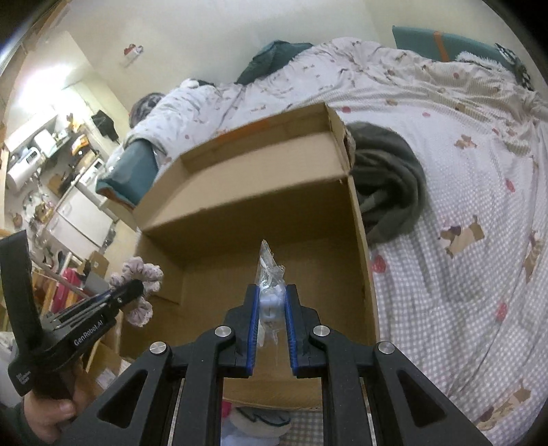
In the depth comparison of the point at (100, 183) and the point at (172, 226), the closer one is the point at (172, 226).
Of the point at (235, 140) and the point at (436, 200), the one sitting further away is the point at (235, 140).
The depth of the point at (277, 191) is 8 inches.
